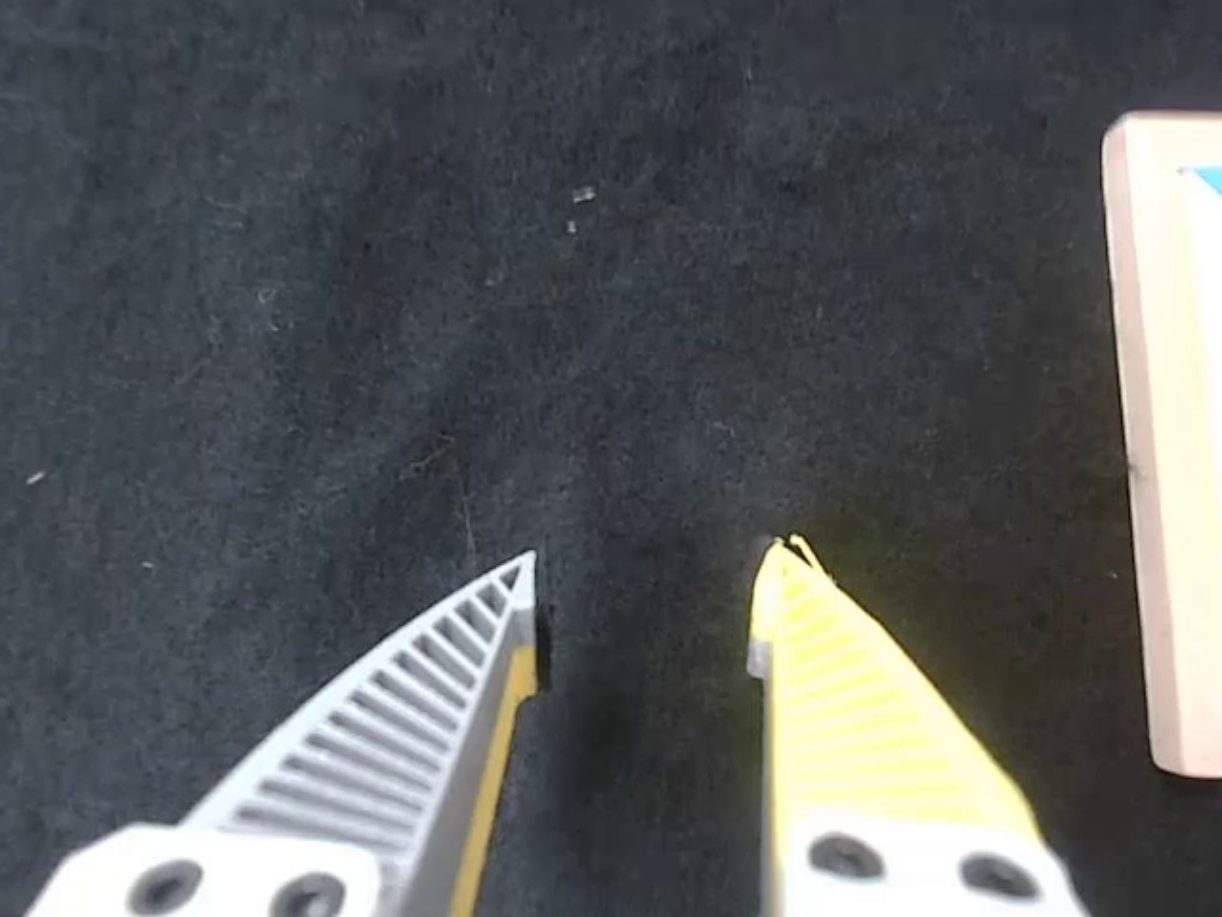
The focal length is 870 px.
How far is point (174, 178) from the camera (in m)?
0.16
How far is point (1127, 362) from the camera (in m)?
0.16
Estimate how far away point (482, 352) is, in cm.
15.7
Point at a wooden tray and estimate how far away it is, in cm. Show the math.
Location: (1150, 497)
Endpoints: (1161, 113), (1161, 768)
Size in pixels = 768 - 113 = 655 px
True size ≈ 12.1 cm
Depth = focal length × true size / size in pixels = 870 × 12.1 / 655 = 16.1 cm
